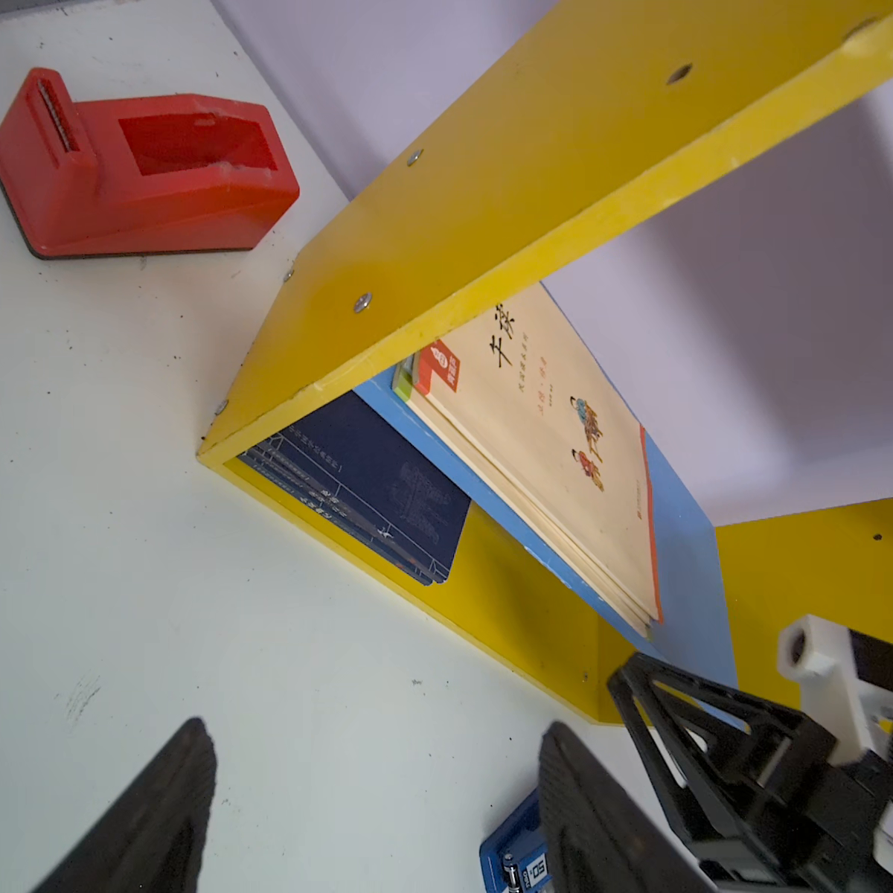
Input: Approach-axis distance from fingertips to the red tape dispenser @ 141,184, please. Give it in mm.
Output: 236
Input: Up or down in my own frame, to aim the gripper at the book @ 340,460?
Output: down
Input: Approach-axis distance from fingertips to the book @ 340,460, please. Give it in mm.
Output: 242
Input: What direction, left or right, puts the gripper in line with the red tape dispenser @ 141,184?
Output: left
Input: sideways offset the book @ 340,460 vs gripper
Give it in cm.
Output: 2.4 to the left
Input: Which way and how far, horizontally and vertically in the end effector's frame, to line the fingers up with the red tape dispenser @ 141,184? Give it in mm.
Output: 124 to the left / 89 up
